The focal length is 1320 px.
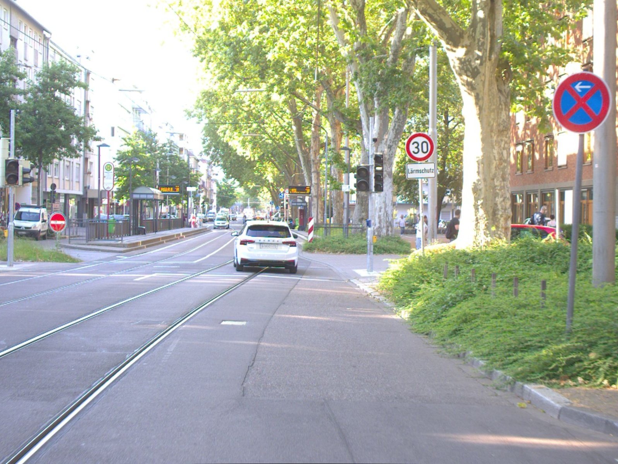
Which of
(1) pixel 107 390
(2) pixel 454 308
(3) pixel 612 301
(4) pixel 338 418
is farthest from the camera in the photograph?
(2) pixel 454 308

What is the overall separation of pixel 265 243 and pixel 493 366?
22.4 meters

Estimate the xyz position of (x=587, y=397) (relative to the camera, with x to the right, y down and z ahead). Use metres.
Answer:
(2.36, 1.39, 11.24)

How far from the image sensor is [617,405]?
10.8m

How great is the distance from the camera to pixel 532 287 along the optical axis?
17510 millimetres

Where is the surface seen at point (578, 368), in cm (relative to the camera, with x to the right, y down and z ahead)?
(247, 124, 1217)

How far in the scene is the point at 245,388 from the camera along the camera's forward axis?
11.9 metres

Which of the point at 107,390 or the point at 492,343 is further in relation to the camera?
the point at 492,343

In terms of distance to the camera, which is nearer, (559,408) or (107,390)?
(559,408)

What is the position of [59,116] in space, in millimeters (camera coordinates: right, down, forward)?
(-14249, -6574, 75474)

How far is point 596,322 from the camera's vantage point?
13.0 meters

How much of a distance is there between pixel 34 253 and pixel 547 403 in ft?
106

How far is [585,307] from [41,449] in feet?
21.7

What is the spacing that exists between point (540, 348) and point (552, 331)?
21cm

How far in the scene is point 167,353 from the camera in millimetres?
14402

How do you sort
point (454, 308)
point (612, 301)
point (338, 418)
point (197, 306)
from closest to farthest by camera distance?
point (338, 418)
point (612, 301)
point (454, 308)
point (197, 306)

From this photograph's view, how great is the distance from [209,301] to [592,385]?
12.2m

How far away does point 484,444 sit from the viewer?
9332mm

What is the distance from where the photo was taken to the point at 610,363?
39.1 feet

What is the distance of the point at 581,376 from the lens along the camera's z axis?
39.4 feet

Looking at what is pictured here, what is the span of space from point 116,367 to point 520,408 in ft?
13.7

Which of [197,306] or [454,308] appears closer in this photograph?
[454,308]

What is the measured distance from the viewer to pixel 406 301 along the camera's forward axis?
81.4ft
